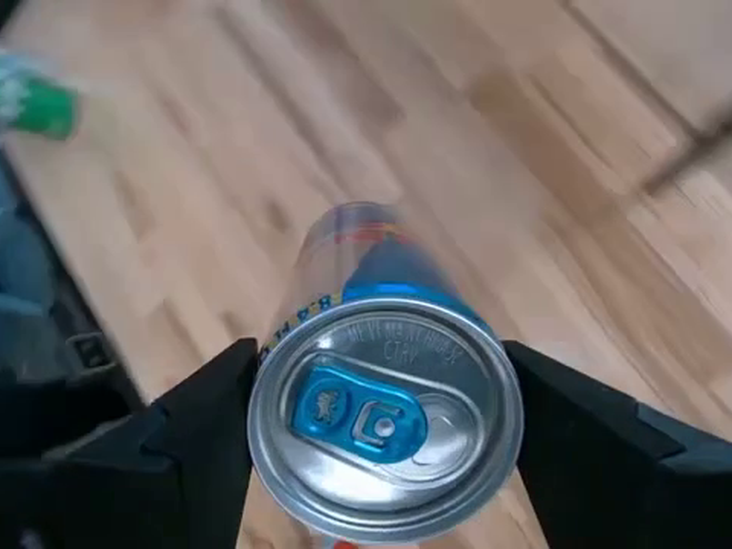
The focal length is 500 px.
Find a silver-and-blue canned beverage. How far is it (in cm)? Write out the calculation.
Position in the image: (386, 412)
Edges: (261, 479), (467, 307)
Size in pixels = √((467 − 261)² + (479 − 307)²) = 268 px
Actual size ≈ 4.9 cm
Depth = focal length × actual size / size in pixels = 500 × 4.9 / 268 = 9.1 cm
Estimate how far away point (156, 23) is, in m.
0.531
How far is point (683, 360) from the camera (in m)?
0.355
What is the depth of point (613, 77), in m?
0.369
